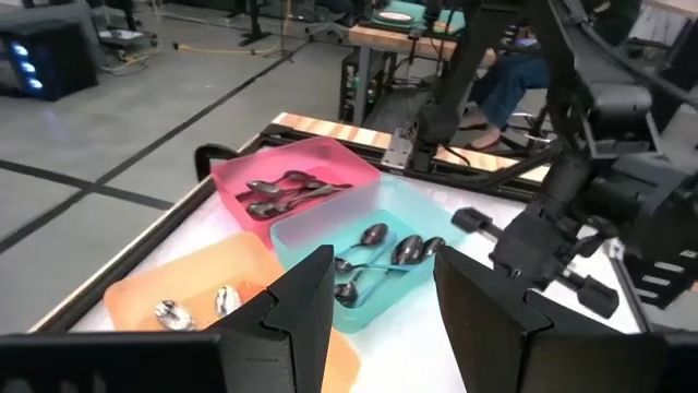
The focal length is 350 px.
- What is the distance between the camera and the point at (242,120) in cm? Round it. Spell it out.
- two hundred sixty-seven centimetres
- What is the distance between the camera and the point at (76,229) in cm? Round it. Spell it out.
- one hundred sixty-five centimetres
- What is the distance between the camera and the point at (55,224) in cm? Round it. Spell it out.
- one hundred sixty-six centimetres
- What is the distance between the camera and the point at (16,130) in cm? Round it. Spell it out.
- two hundred twenty-seven centimetres
